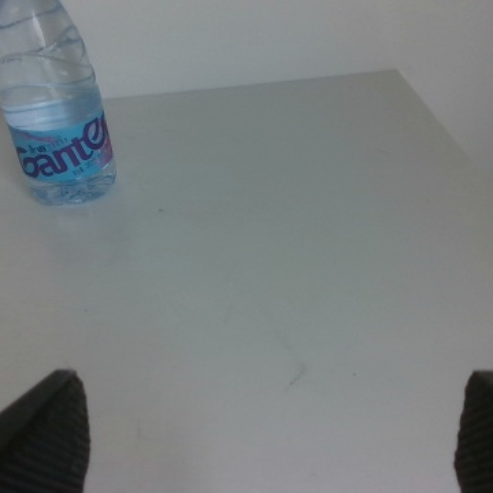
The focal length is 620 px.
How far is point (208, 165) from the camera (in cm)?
50.7
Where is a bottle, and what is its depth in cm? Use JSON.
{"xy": [45, 80], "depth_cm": 40.8}
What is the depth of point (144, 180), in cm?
49.1
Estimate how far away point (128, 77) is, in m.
0.63
